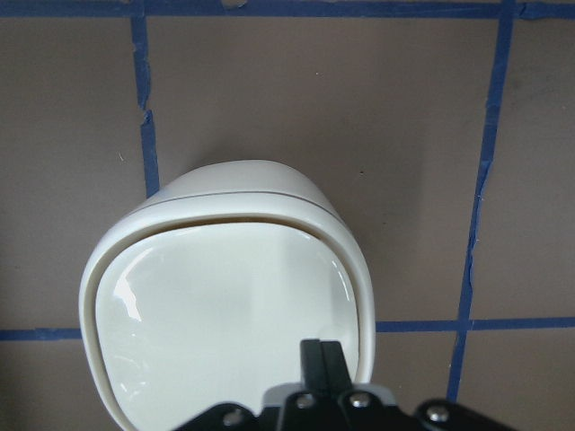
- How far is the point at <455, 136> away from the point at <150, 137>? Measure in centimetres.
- 21.3 cm
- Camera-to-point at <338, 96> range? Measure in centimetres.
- 28.3 cm
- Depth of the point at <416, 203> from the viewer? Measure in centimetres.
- 30.8 cm
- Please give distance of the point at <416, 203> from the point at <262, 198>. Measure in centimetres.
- 17.2 cm
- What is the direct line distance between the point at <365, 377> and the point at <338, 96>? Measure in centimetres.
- 18.0 cm
